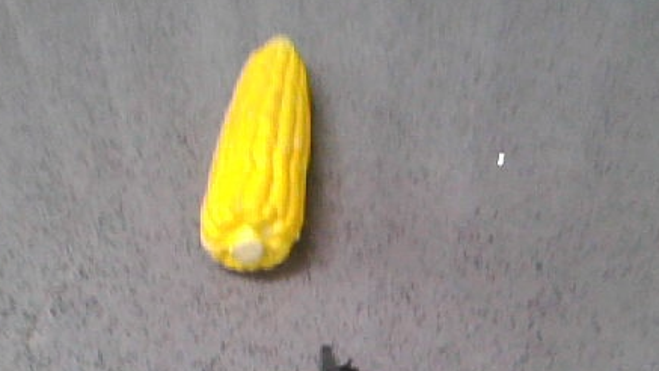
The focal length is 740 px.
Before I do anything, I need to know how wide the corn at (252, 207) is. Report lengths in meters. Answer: About 0.04 m, judging by the image.
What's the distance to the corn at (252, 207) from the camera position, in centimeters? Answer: Somewhere near 33 cm.
